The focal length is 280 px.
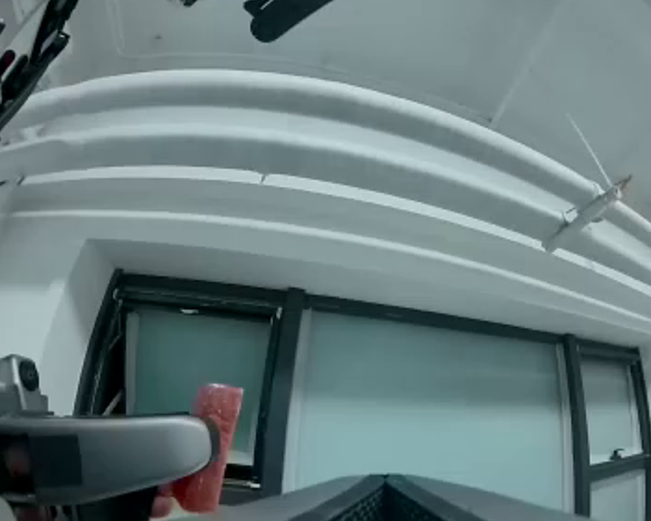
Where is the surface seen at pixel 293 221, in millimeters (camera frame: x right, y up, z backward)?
(-128, 159, -1192)

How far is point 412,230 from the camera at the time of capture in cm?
119.0

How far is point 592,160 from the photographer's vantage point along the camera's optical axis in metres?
1.618

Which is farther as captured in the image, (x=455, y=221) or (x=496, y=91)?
(x=496, y=91)

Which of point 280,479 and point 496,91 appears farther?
point 496,91

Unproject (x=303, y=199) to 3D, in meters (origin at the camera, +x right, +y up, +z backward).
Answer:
(-0.090, 0.244, -1.167)

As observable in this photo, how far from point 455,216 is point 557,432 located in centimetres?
134.0

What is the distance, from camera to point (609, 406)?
43.09 inches

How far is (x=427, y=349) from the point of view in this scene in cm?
125.7

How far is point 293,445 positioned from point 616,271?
1.979m

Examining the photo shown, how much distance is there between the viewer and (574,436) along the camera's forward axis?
3.165 feet

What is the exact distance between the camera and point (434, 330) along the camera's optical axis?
4.307 feet

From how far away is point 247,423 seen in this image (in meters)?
1.139

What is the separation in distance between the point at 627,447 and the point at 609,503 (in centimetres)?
44.5

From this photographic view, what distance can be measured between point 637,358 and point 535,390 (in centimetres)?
113.3

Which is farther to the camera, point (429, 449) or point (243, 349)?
point (243, 349)

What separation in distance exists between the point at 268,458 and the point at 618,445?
2.192 meters

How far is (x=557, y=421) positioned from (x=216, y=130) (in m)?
2.105

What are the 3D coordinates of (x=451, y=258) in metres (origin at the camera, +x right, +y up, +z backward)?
(0.548, 0.027, -1.174)

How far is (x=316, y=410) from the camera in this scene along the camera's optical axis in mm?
1082

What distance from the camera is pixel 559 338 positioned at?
4.231 feet
